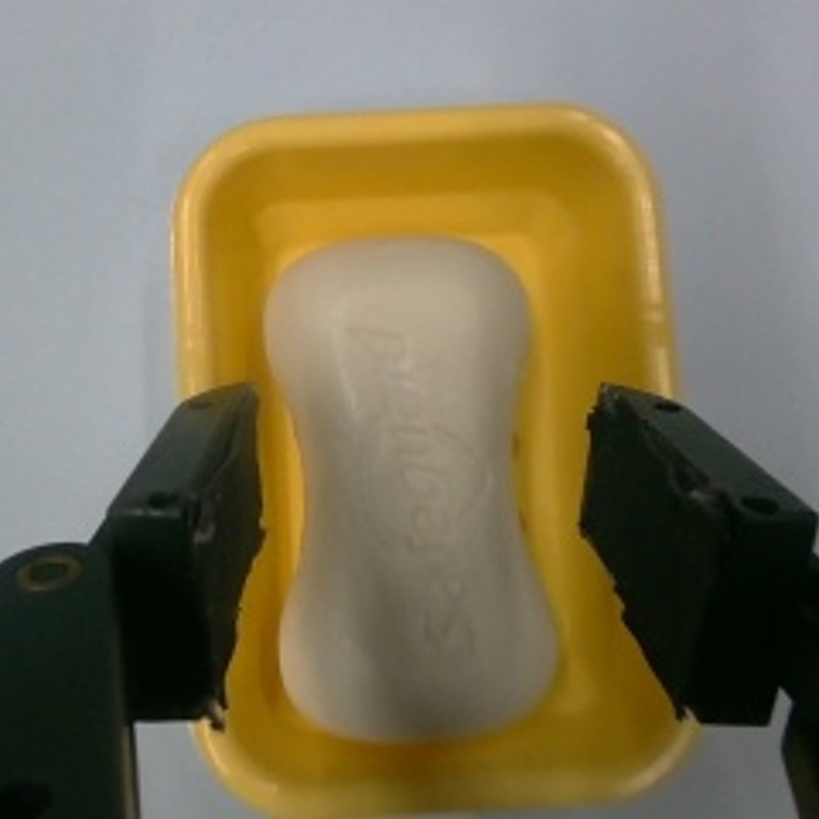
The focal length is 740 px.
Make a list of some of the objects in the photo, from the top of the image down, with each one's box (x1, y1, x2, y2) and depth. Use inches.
- yellow soap dish: [174, 106, 696, 816]; 5.9 in
- white soap bar: [266, 239, 556, 741]; 4.9 in

